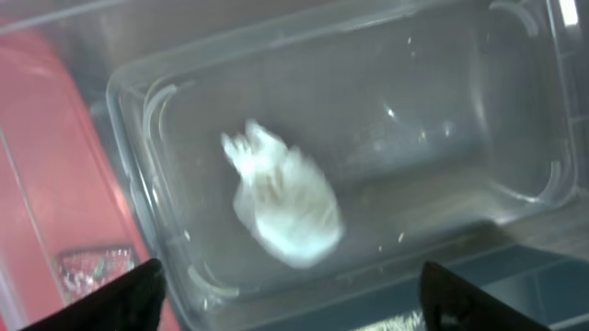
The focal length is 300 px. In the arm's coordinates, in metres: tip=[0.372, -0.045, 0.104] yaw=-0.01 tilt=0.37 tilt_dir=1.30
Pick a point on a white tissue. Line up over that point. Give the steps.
White tissue: pixel (285, 202)
Spot straight below the gripper: (276, 206)
Error right in the image ~ 0.006 m
Error up in the image ~ 0.002 m
Image right, in the arm's axes = (cos(yaw), sin(yaw)) = (cos(-0.01), sin(-0.01)) = (1.000, -0.010)
Image up, in the arm's axes = (-sin(yaw), cos(yaw)) = (0.010, 1.000)
Move = error right * image right + error up * image up = 0.006 * (1.000, -0.010) + 0.002 * (0.010, 1.000) = (0.006, 0.002) m
Goal = tip + move = (0.372, -0.045) + (0.006, 0.002) = (0.378, -0.043) m
Distance to move = sqrt(0.006**2 + 0.002**2) = 0.006 m
Lined up already (within 0.02 m)? 0.006 < 0.02, so yes
